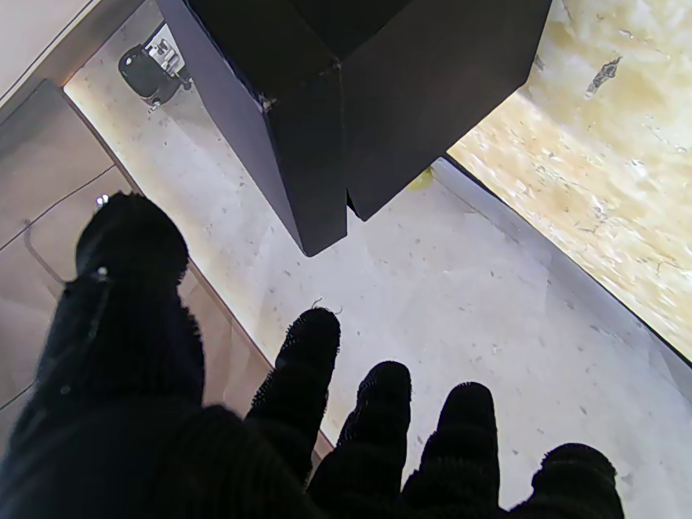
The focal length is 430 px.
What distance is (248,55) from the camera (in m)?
0.154

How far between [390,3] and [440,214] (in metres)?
0.387

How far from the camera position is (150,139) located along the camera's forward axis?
0.653 meters

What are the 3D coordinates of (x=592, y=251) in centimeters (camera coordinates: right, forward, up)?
(22.6, 40.5, 0.8)

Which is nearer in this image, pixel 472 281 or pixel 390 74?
pixel 390 74

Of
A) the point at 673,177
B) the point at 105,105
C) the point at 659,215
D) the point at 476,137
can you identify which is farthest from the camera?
the point at 105,105

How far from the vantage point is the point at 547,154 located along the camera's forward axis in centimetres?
34.9

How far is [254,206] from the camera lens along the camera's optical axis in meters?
0.566

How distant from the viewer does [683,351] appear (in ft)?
1.308

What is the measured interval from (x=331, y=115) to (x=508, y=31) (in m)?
0.118

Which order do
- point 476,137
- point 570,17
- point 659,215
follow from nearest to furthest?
point 570,17 < point 659,215 < point 476,137

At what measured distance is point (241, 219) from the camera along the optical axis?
0.560 meters

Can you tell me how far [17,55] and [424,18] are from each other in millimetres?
836

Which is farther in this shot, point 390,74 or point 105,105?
point 105,105

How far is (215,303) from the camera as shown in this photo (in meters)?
0.516

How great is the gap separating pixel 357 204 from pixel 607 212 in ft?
0.689

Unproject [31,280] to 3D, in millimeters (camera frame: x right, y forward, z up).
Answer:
(-438, 572, -29)

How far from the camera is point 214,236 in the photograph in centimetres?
55.6

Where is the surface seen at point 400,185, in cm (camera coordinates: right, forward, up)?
(3.5, 28.3, 4.8)

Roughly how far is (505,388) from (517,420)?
3.3 centimetres

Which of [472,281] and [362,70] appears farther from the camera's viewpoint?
[472,281]

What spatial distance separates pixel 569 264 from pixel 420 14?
0.409 metres

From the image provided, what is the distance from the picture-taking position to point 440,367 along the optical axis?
46.5 cm
